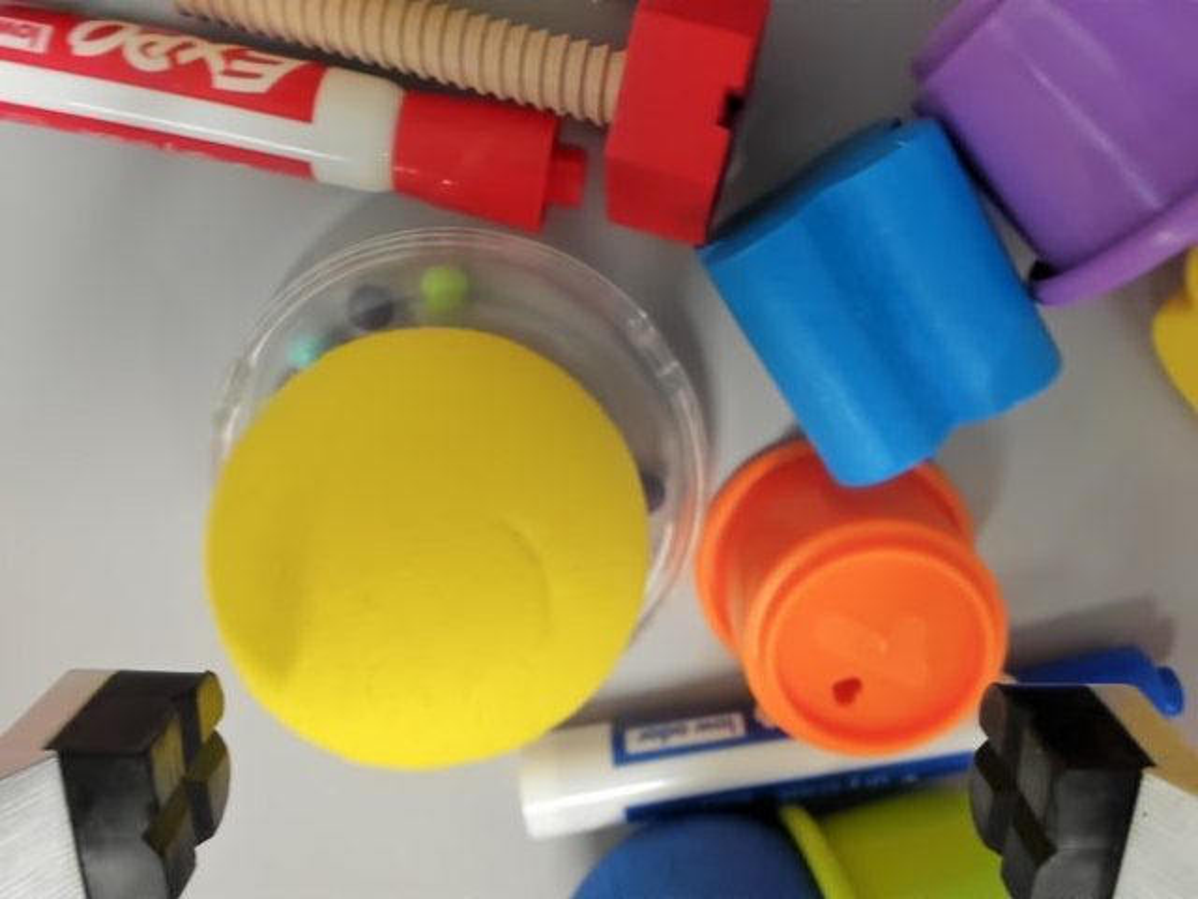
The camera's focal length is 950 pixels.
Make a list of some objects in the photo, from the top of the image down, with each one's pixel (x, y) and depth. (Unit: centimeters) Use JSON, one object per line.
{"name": "red wooden toy bolt", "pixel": [669, 100], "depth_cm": 12.8}
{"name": "purple toy cup", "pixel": [1079, 118], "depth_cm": 11.6}
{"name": "blue plastic block", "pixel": [876, 289], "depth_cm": 13.4}
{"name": "clear round container", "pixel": [534, 294], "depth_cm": 16.0}
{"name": "yellow round block", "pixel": [427, 547], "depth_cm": 11.5}
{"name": "orange toy cup", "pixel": [858, 620], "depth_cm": 14.9}
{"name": "green toy cup", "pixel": [920, 845], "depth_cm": 16.9}

